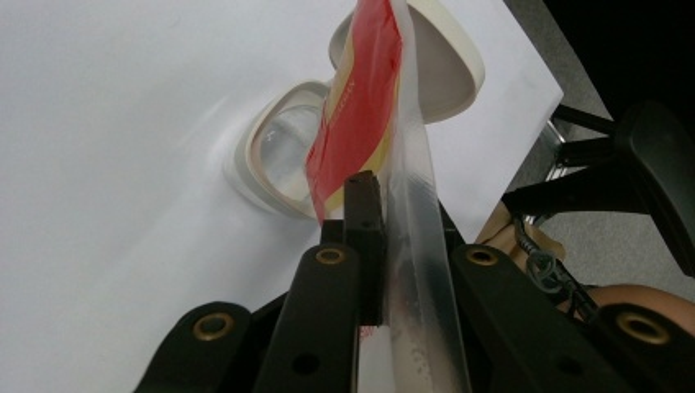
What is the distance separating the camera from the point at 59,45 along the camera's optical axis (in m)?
0.238

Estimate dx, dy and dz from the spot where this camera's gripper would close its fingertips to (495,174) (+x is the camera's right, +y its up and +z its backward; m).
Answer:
(0.162, 0.028, -0.301)

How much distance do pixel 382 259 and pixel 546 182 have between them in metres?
0.567

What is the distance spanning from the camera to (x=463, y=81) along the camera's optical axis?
16.7 centimetres

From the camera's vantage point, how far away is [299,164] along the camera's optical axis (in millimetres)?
310

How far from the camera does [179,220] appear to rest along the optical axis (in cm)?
27.0

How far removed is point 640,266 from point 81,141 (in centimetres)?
227.1

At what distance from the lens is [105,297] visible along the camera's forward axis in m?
0.251

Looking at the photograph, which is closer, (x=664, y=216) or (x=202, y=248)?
(x=202, y=248)

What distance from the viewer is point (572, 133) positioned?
57.20 inches

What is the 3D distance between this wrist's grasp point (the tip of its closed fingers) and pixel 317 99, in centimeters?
13.0

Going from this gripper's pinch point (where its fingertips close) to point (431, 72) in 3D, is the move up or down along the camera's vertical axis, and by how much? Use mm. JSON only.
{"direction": "up", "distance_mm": 62}

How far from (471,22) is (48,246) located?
434 millimetres

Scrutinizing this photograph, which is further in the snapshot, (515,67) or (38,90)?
(515,67)

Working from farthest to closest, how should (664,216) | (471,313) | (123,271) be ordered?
(664,216)
(123,271)
(471,313)

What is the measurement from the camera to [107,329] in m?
0.251

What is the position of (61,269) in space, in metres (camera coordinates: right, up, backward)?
(-0.194, -0.049, -0.239)

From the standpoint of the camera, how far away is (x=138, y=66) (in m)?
0.258

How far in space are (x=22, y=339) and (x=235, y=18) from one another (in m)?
0.273

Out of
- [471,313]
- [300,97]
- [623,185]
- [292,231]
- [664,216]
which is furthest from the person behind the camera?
[623,185]

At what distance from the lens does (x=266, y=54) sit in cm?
29.7

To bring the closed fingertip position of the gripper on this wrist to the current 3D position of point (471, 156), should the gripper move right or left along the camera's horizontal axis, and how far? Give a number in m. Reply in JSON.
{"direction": "right", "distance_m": 0.128}

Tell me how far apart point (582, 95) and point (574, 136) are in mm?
184

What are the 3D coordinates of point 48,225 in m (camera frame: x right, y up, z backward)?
(-0.200, -0.019, -0.236)

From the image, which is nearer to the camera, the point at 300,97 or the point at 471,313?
the point at 471,313

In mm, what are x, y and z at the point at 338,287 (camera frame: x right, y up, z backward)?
(-2, -17, -67)
